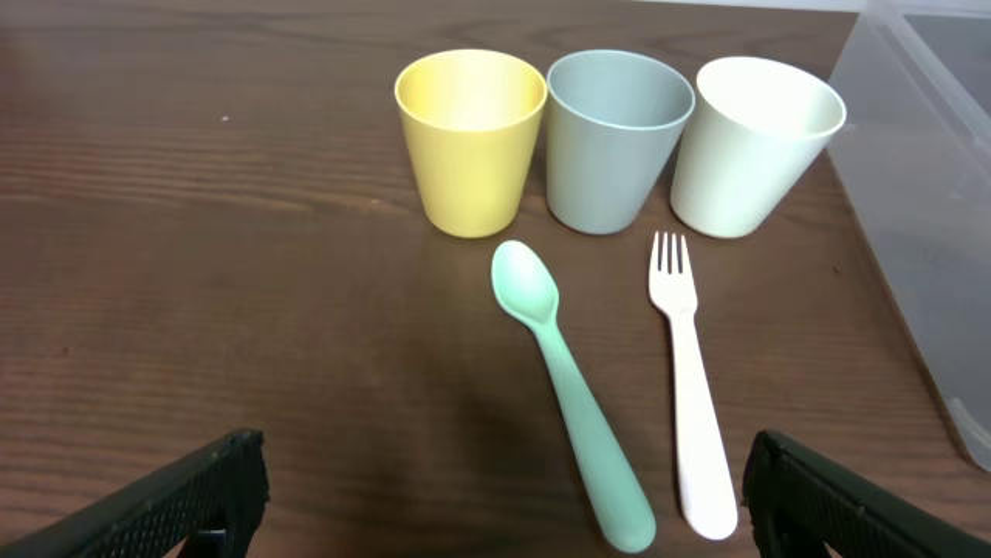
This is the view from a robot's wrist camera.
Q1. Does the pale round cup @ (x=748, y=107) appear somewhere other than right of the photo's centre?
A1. No.

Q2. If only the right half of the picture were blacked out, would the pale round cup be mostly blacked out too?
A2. Yes.

